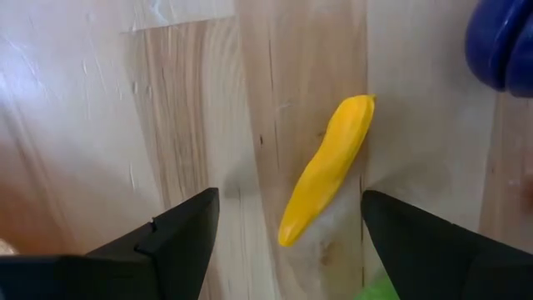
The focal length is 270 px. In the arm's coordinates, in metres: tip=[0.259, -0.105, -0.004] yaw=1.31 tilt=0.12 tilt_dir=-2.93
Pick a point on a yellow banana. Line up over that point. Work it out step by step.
Yellow banana: at (322, 176)
Where the gripper would land: (293, 199)
Gap right in the image ≈ 0.011 m
Gap up in the image ≈ 0.011 m
Image right, in the arm's axes = (cos(yaw), sin(yaw)) = (cos(1.31), sin(1.31)) = (0.258, 0.966)
Image up, in the arm's axes = (-sin(yaw), cos(yaw)) = (-0.966, 0.258)
Move = gap right * image right + gap up * image up = 0.011 * (0.258, 0.966) + 0.011 * (-0.966, 0.258) = (-0.008, 0.013) m
New position = tip + move = (0.259, -0.105) + (-0.008, 0.013) = (0.251, -0.092) m
Length of the move = sqrt((-0.008)^2 + 0.013^2) = 0.015 m
Lined up before the move (within 0.02 m)? 0.015 < 0.02, so yes
